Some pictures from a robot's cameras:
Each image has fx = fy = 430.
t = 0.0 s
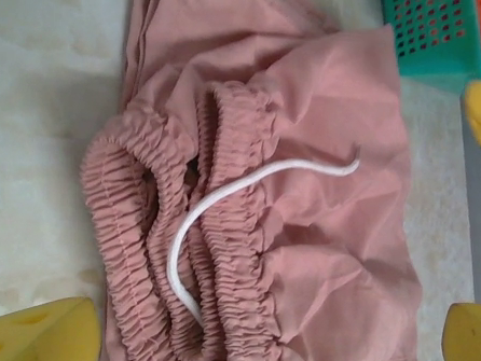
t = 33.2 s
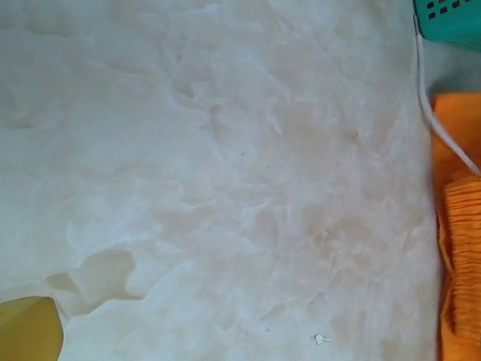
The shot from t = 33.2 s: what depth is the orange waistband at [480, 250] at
approx. 357 mm
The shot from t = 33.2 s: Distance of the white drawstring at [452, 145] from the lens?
approx. 393 mm
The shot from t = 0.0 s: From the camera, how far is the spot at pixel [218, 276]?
approx. 210 mm
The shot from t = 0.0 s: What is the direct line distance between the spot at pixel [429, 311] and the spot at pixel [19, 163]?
approx. 471 mm
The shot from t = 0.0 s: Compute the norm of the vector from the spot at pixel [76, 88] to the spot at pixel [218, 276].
approx. 116 mm
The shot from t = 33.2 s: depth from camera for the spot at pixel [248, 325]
approx. 249 mm
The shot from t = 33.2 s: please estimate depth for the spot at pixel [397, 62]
approx. 385 mm
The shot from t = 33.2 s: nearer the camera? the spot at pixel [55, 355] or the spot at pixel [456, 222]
the spot at pixel [55, 355]
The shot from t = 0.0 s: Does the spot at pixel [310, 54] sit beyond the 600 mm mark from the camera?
no
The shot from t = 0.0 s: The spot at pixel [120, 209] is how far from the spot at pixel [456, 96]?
approx. 612 mm
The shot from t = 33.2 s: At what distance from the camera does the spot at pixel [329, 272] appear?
approx. 298 mm
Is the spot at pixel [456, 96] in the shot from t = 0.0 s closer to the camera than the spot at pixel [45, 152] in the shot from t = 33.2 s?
no
